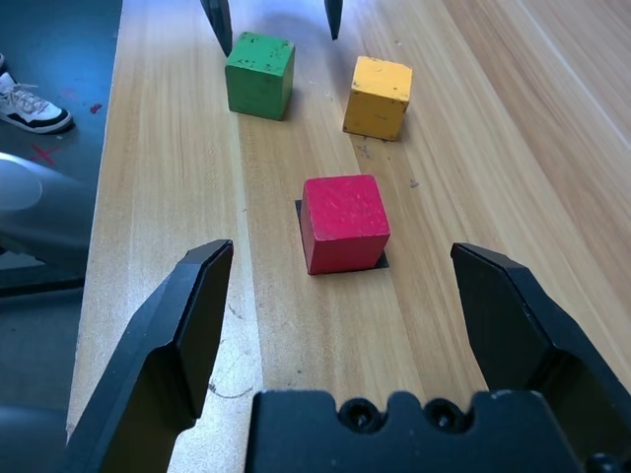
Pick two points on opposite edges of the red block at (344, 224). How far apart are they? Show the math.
Physical size ≈ 5.6 cm
Edge pixels: (340, 175), (349, 271)
Size in pixels = sqrt((349 - 340)^2 + (271 - 175)^2) = 96 px
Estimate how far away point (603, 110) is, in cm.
33.1
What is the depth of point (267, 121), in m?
0.29
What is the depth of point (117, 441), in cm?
6.2
